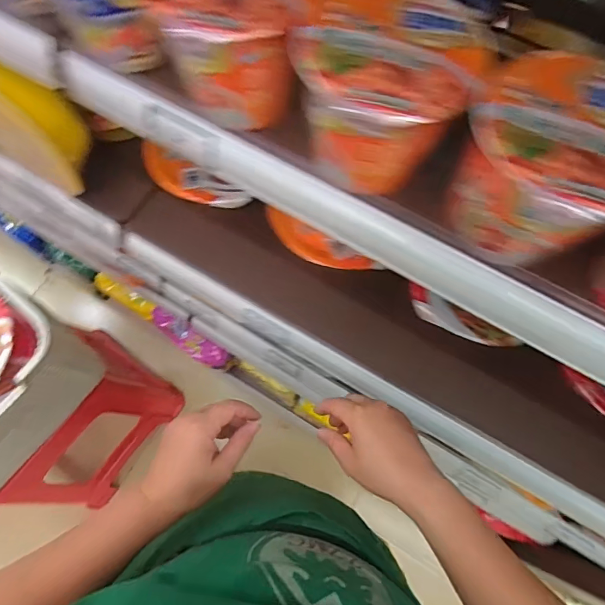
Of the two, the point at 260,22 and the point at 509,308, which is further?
the point at 509,308

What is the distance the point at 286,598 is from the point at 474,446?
0.374 meters

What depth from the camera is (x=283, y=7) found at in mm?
253

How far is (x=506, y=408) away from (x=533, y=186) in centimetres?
54.4

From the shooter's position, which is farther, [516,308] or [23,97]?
[23,97]

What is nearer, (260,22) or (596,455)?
(260,22)

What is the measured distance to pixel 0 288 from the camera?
646 millimetres

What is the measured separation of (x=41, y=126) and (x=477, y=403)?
0.719 metres

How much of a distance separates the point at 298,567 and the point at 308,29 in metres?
0.330

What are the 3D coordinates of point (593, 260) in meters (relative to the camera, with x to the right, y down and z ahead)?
(0.207, -0.030, 0.305)

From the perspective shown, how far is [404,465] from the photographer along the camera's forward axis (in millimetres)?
369

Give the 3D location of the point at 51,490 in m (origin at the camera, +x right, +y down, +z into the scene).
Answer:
(-0.727, 0.543, 1.253)

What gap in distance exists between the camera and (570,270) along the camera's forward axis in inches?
12.68

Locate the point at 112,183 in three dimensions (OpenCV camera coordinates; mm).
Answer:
(-282, -178, 631)

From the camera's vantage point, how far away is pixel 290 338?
0.579 metres

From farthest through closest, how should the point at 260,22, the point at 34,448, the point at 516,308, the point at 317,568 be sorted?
the point at 34,448 > the point at 516,308 > the point at 317,568 > the point at 260,22

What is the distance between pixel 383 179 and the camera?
1.010 feet

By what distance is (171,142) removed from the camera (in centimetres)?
37.6

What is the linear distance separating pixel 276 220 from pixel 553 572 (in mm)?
1099

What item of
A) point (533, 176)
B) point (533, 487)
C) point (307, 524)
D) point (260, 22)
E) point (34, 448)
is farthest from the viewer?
point (34, 448)

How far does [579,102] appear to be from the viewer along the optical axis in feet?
0.787

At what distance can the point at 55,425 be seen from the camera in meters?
0.844

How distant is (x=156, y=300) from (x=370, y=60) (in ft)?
3.120
